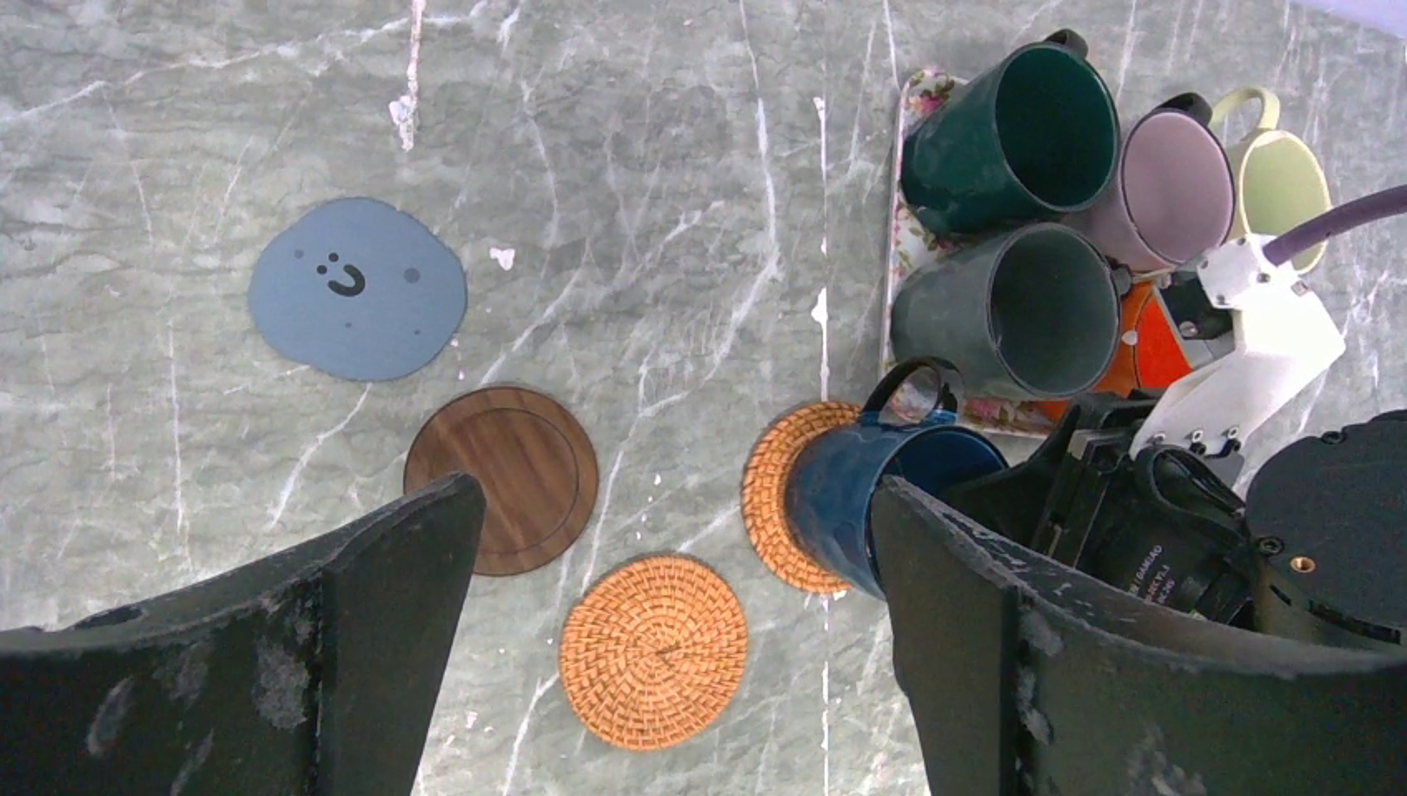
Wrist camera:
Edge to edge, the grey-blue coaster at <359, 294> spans 0.08 m.
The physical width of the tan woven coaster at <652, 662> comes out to 0.10 m.
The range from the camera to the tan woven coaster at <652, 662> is 0.36 m.
